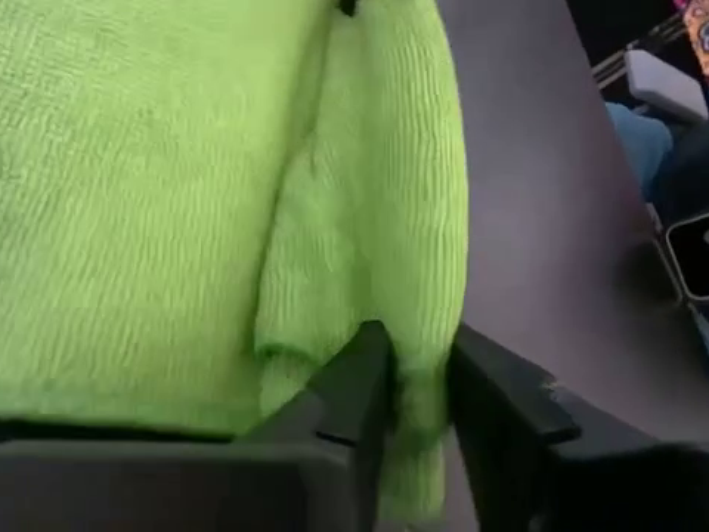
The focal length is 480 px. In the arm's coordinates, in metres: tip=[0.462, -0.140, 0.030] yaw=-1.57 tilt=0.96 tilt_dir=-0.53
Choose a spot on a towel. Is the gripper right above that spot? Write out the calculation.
Towel: pixel (90, 194)
Spot straight below the gripper: (367, 370)
Offset right in the picture ≈ -0.070 m
Offset up in the picture ≈ 0.026 m
Picture right, in the arm's axes = (cos(yaw), sin(yaw)) = (cos(-1.57), sin(-1.57)) = (0.001, -1.000)
Picture up, in the arm's axes = (-sin(yaw), cos(yaw)) = (1.000, 0.001)
Move = offset right * picture right + offset up * picture up = -0.070 * (0.001, -1.000) + 0.026 * (1.000, 0.001) = (0.026, 0.070) m
Target = tip + move = (0.462, -0.140) + (0.026, 0.070) = (0.488, -0.070) m
Distance to move = sqrt(0.026^2 + 0.070^2) = 0.075 m
Lined up (within 0.02 m)? 0.075 >= 0.02, so no
